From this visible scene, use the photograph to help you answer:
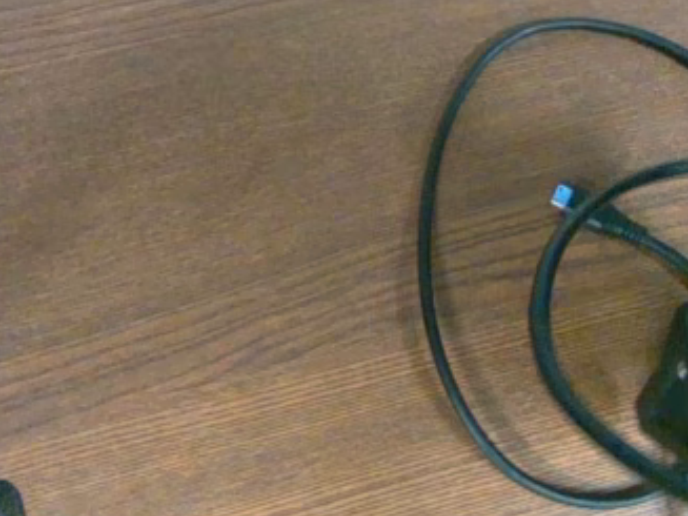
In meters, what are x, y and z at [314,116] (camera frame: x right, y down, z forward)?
(-0.014, -0.067, 0.331)

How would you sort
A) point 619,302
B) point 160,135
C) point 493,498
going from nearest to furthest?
point 493,498 → point 619,302 → point 160,135

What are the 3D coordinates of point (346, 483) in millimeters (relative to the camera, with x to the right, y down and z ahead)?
(1, 95, 285)

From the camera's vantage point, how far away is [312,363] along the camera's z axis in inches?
11.78

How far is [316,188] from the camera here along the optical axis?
0.321 m

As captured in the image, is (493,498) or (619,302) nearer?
(493,498)

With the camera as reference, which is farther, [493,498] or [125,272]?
[125,272]

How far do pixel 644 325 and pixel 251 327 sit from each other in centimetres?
17.6

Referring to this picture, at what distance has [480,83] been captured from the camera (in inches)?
13.19

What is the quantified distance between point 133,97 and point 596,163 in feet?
0.735

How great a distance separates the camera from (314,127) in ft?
1.081

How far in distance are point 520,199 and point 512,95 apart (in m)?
0.053

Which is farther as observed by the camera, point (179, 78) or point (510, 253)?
point (179, 78)

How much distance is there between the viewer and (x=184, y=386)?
29.7cm

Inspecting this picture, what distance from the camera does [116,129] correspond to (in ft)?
1.084

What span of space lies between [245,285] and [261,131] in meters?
0.075

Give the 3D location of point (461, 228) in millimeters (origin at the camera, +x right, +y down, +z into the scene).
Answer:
(54, -13, 315)

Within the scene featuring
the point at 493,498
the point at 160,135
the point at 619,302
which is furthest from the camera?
the point at 160,135

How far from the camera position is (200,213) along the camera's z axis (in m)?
0.318

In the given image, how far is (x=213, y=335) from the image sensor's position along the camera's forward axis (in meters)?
0.303

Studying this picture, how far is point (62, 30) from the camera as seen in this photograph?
345mm

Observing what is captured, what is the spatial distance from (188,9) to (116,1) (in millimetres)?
36

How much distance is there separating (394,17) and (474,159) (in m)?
0.084
